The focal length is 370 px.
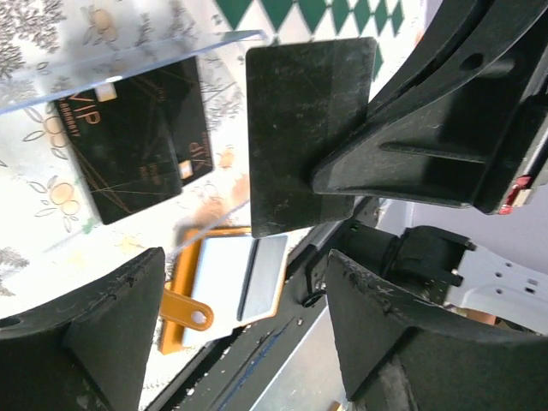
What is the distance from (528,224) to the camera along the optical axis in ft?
2.232

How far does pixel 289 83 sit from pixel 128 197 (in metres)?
0.127

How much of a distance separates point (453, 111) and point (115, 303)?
15.6cm

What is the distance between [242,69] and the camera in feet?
0.923

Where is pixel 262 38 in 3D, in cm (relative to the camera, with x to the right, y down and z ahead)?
(-1.0, -13.2, 29.0)

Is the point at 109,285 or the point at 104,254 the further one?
the point at 104,254

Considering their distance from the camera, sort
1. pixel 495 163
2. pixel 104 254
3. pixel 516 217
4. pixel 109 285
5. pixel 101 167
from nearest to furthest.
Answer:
pixel 109 285, pixel 495 163, pixel 101 167, pixel 104 254, pixel 516 217

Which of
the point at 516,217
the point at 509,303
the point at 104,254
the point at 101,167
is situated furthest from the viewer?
the point at 516,217

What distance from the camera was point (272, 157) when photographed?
15.6cm

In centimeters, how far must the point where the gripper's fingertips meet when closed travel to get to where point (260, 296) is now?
23.5

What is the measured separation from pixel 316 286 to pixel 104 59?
365 mm

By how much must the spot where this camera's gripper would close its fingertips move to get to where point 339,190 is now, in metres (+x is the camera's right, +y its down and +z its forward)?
(0.042, -0.027, 0.021)

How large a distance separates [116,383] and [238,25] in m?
0.249

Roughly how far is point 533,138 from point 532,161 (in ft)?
0.045

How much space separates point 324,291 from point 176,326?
9.20 inches

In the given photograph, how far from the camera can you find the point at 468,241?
44.1 centimetres

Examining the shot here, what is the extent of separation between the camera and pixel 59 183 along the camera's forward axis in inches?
7.46

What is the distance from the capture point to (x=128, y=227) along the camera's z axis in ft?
0.764

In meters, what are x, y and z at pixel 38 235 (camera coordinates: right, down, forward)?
(-0.126, 0.016, 0.187)

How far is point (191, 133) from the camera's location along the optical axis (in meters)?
0.238

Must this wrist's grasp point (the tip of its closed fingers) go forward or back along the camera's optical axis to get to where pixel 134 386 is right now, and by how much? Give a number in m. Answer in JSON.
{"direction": "back", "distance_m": 0.043}

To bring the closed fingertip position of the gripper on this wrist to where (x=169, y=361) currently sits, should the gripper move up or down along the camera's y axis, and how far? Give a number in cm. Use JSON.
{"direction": "down", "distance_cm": 11.0}

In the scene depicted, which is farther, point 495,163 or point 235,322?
point 235,322

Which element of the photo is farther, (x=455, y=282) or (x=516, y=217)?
(x=516, y=217)

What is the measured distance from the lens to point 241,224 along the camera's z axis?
0.332 meters

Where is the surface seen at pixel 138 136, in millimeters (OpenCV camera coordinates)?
(-78, -40, 207)

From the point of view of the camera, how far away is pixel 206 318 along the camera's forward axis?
25.5 cm
